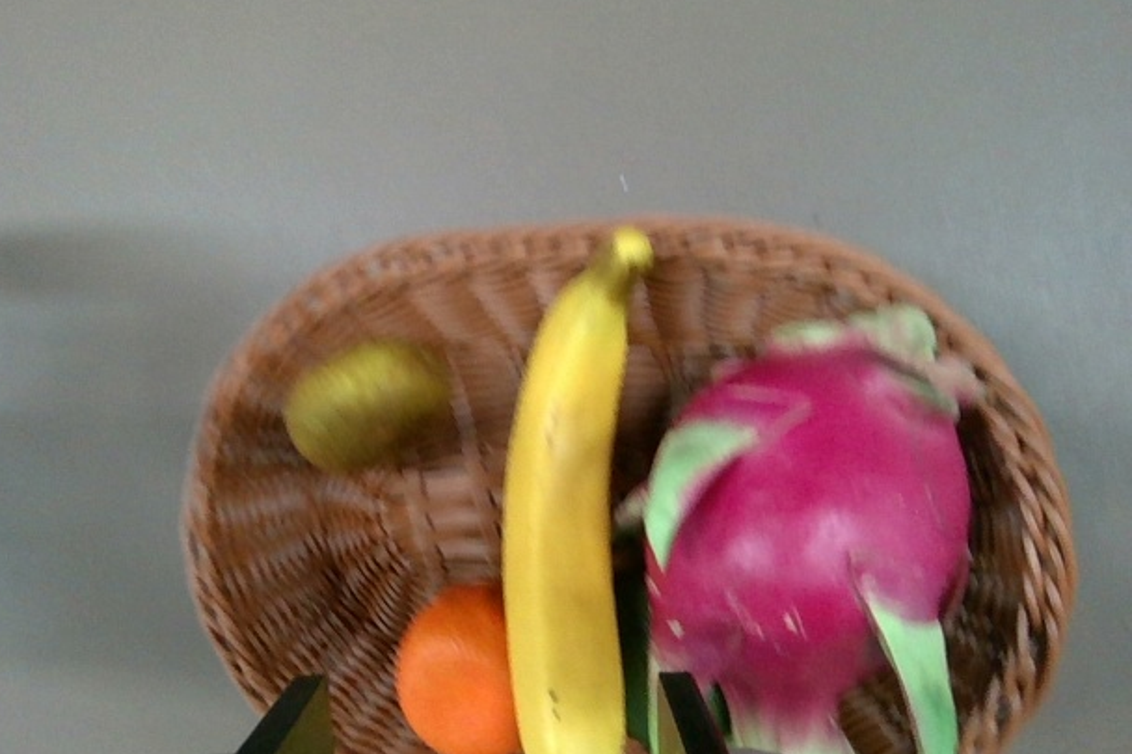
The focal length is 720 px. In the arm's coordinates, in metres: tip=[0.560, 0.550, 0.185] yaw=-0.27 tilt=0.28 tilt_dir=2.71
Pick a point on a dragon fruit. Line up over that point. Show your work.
Dragon fruit: at (812, 520)
Spot straight below the gripper: (584, 582)
Error right in the image ~ 0.073 m
Error up in the image ~ 0.032 m
Image right, in the arm's axes = (cos(yaw), sin(yaw)) = (cos(-0.27), sin(-0.27)) = (0.964, -0.267)
Image up, in the arm's axes = (-sin(yaw), cos(yaw)) = (0.267, 0.964)
Move = error right * image right + error up * image up = 0.073 * (0.964, -0.267) + 0.032 * (0.267, 0.964) = (0.079, 0.011) m
Goal = tip + move = (0.560, 0.550) + (0.079, 0.011) = (0.639, 0.561) m
Length of the move = sqrt(0.079**2 + 0.011**2) = 0.080 m
Already lined up (within 0.02 m)? 0.080 >= 0.02, so no
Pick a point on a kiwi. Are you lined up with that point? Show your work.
Kiwi: at (363, 403)
Spot straight below the gripper: (584, 582)
Error right in the image ~ -0.093 m
Error up in the image ~ 0.065 m
Image right, in the arm's axes = (cos(yaw), sin(yaw)) = (cos(-0.27), sin(-0.27)) = (0.964, -0.267)
Image up, in the arm's axes = (-sin(yaw), cos(yaw)) = (0.267, 0.964)
Move = error right * image right + error up * image up = -0.093 * (0.964, -0.267) + 0.065 * (0.267, 0.964) = (-0.072, 0.087) m
Goal = tip + move = (0.560, 0.550) + (-0.072, 0.087) = (0.488, 0.637) m
Length of the move = sqrt((-0.072)**2 + 0.087**2) = 0.113 m
Lined up (within 0.02 m)? 0.113 >= 0.02, so no
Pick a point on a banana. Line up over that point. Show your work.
Banana: at (563, 527)
Spot straight below the gripper: (584, 582)
Error right in the image ~ -0.009 m
Error up in the image ~ 0.018 m
Image right, in the arm's axes = (cos(yaw), sin(yaw)) = (cos(-0.27), sin(-0.27)) = (0.964, -0.267)
Image up, in the arm's axes = (-sin(yaw), cos(yaw)) = (0.267, 0.964)
Move = error right * image right + error up * image up = -0.009 * (0.964, -0.267) + 0.018 * (0.267, 0.964) = (-0.004, 0.020) m
Goal = tip + move = (0.560, 0.550) + (-0.004, 0.020) = (0.556, 0.570) m
Length of the move = sqrt((-0.004)**2 + 0.020**2) = 0.02040 m
Already lined up (within 0.02 m)? 0.02040 >= 0.02, so no
